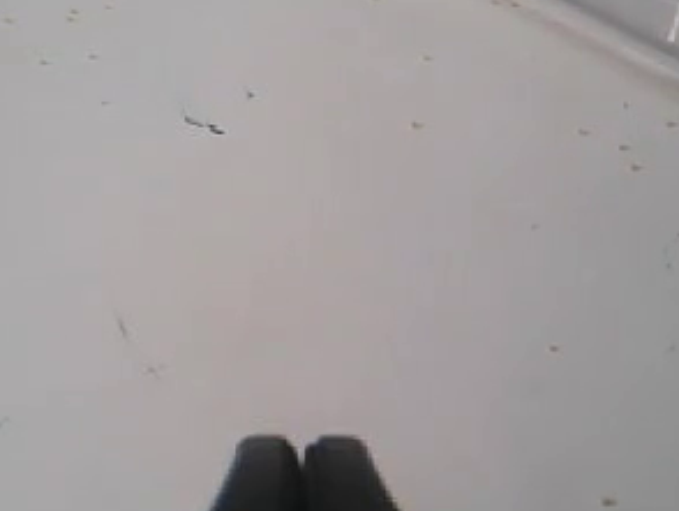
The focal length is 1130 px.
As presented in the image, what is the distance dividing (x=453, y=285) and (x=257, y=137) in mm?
73

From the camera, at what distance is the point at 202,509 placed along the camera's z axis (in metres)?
0.229

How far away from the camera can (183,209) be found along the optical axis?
0.286 m

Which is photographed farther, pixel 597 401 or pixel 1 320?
pixel 1 320

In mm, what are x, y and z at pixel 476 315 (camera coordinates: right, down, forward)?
(31, 13, 258)

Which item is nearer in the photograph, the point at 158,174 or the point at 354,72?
the point at 158,174

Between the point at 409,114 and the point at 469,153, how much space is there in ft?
0.072

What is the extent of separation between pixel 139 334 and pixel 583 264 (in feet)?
0.340

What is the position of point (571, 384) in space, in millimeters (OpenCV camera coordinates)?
(49, 27, 244)

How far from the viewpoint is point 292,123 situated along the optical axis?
30.6cm

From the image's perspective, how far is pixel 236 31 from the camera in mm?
334

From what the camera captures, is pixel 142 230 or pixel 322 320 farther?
pixel 142 230

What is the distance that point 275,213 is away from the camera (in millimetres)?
284

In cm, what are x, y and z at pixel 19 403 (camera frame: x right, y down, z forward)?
(-7.1, 3.3, 25.0)

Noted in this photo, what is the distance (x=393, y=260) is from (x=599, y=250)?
48 mm

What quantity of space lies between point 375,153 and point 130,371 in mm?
88

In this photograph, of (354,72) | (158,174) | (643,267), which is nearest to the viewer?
(643,267)

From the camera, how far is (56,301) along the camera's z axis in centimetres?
26.9

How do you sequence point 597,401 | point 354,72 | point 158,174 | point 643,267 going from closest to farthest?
point 597,401 < point 643,267 < point 158,174 < point 354,72

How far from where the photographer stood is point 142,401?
0.813 ft

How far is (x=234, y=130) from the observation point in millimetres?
305

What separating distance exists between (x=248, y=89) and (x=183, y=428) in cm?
11.2

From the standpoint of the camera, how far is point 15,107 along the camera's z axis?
318 millimetres
